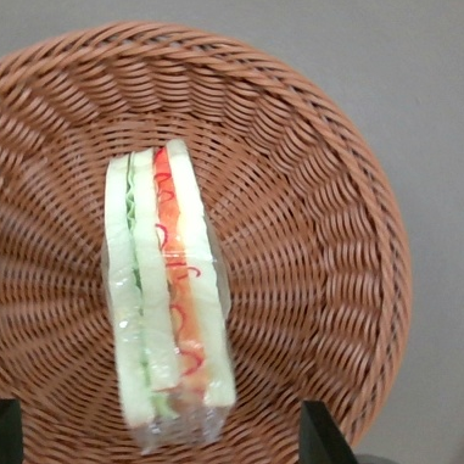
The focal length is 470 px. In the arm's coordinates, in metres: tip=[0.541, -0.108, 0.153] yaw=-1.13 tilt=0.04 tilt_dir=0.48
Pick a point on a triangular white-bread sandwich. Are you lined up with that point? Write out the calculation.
Triangular white-bread sandwich: at (167, 290)
Where the gripper would land: (170, 373)
Error right in the image ≈ -0.001 m
Error up in the image ≈ 0.033 m
Image right, in the arm's axes = (cos(yaw), sin(yaw)) = (cos(-1.13), sin(-1.13)) = (0.427, -0.904)
Image up, in the arm's axes = (-sin(yaw), cos(yaw)) = (0.904, 0.427)
Move = error right × image right + error up × image up = -0.001 × (0.427, -0.904) + 0.033 × (0.904, 0.427) = (0.029, 0.015) m
New position = tip + move = (0.541, -0.108) + (0.029, 0.015) = (0.570, -0.093) m
Length of the move = √(0.029² + 0.015²) = 0.033 m
Lined up (within 0.02 m)? 0.033 ≥ 0.02, so no
